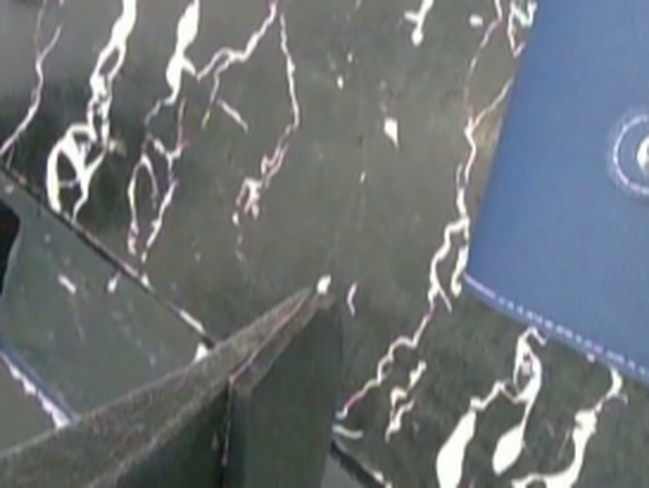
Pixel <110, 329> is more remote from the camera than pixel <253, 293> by 5.7 centimeters.
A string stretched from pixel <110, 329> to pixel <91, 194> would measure 5.1 centimeters.
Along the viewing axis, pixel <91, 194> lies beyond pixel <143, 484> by 32.5 centimeters.
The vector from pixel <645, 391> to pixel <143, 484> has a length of 20.0 centimeters.
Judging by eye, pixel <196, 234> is 37.2 centimeters from the camera.
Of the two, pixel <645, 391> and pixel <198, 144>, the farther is pixel <198, 144>.
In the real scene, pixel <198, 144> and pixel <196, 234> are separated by 3.1 centimeters, point to point.
